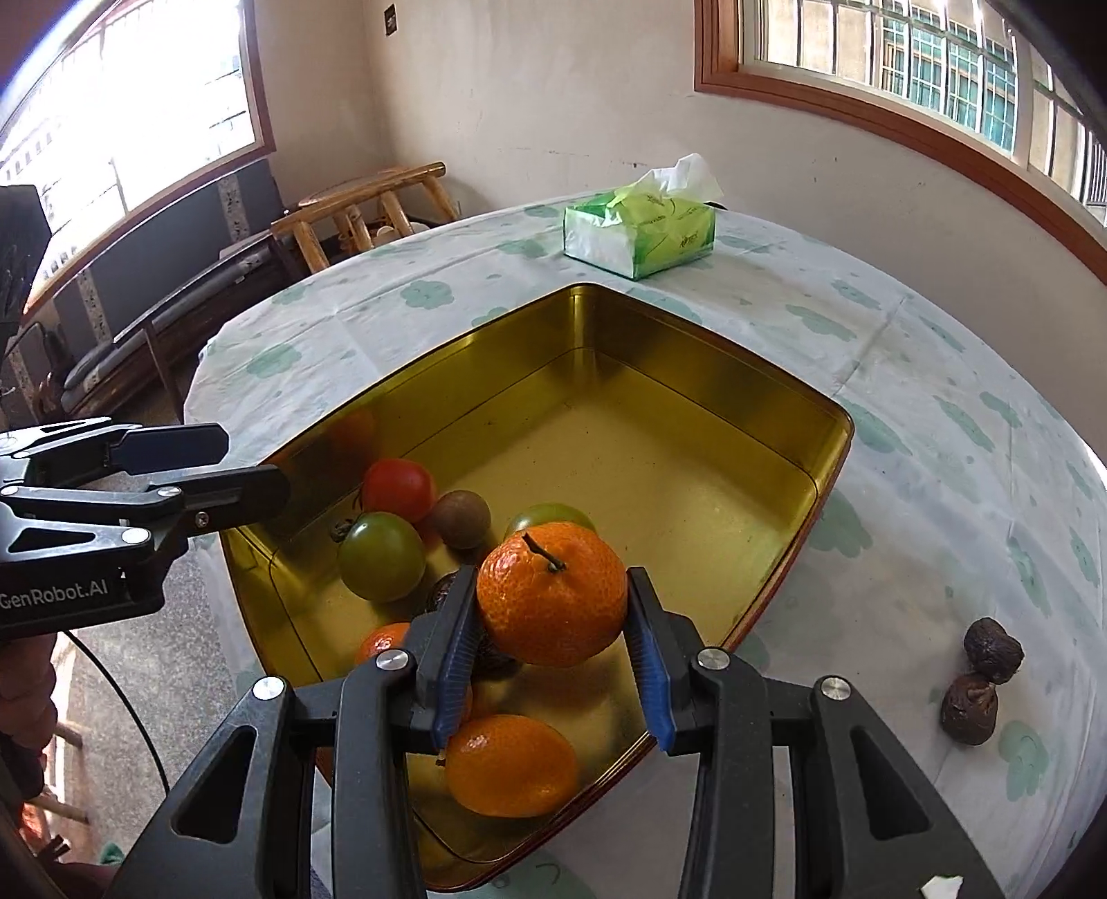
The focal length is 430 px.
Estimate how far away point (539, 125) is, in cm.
109.1
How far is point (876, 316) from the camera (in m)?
0.316
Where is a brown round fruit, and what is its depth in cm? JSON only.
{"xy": [463, 518], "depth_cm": 16.9}
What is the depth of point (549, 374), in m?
0.254
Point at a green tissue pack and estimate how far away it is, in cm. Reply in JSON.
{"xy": [640, 230], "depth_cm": 31.1}
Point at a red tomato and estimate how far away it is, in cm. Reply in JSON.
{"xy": [399, 490], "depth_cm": 17.4}
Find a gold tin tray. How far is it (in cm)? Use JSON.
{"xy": [624, 388], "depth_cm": 24.3}
